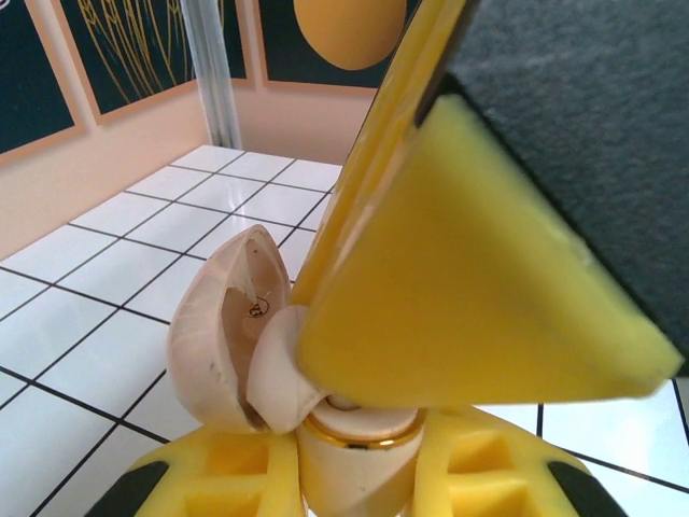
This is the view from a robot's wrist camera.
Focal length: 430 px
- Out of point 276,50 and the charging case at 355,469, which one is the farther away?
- point 276,50
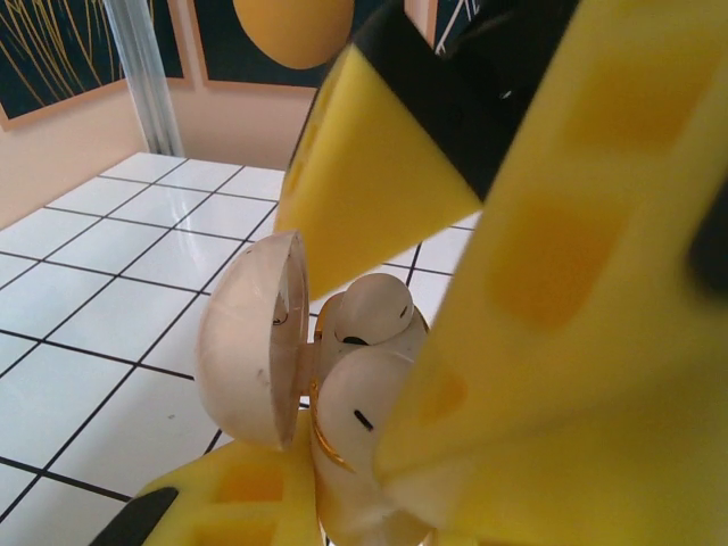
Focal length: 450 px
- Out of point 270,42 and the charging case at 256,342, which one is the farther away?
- point 270,42
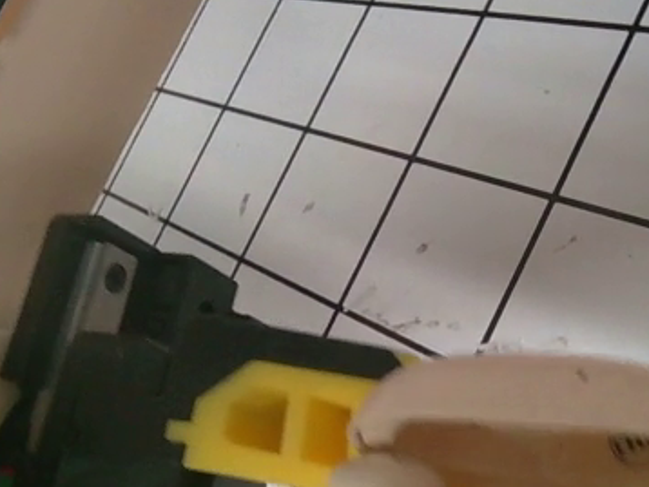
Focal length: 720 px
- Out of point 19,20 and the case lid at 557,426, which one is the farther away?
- point 19,20
